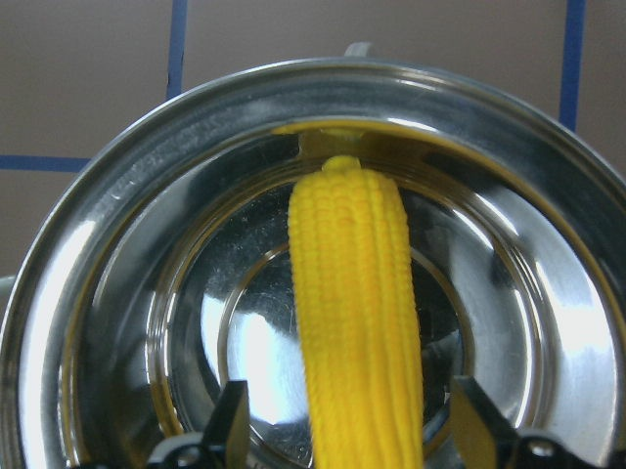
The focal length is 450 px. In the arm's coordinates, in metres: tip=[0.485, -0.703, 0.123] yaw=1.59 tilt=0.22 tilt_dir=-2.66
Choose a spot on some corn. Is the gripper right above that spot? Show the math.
Corn: pixel (348, 230)
Where the gripper would land: (351, 379)
Error right in the picture ≈ 0.000 m
Error up in the picture ≈ 0.062 m
Picture right, in the arm's axes = (cos(yaw), sin(yaw)) = (cos(1.59), sin(1.59)) = (-0.019, 1.000)
Picture up, in the arm's axes = (-sin(yaw), cos(yaw)) = (-1.000, -0.019)
Move = error right × picture right + error up × picture up = 0.000 × (-0.019, 1.000) + 0.062 × (-1.000, -0.019) = (-0.062, -0.001) m
Goal = tip + move = (0.485, -0.703) + (-0.062, -0.001) = (0.423, -0.704) m
Length of the move = √((-0.062)² + (-0.001)²) = 0.062 m
Lined up (within 0.02 m)? 0.062 ≥ 0.02, so no
